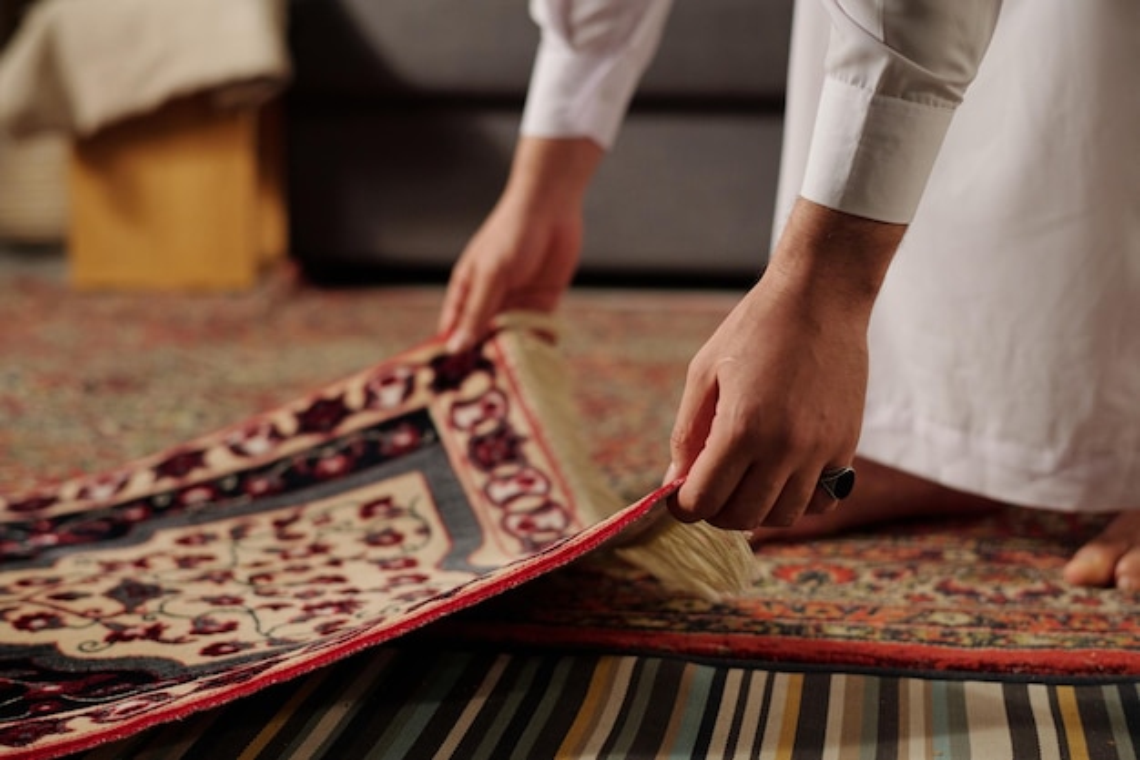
Prompt: What depth does the camera see the sleeve cuff near 873,152 at? Use m. Use a full sentence.
Response: The sleeve cuff near 873,152 sits 1.21 m from the camera.

Prompt: What's the minimum gripper opening that fits around the sleeve cuff near 873,152? Use m. Use a full sentence.
Response: Width-wise, the sleeve cuff near 873,152 comes in at 0.09 m.

Prompt: Determine the physical width of the wooden box. Use m. Use a full sentence.
Response: In reality, the wooden box is 0.33 m wide.

Prompt: How far into the scene is the wooden box, counting from the camera? Use m. Use a full sentence.
Response: Seen from the camera, the wooden box lies at a depth of 3.30 m.

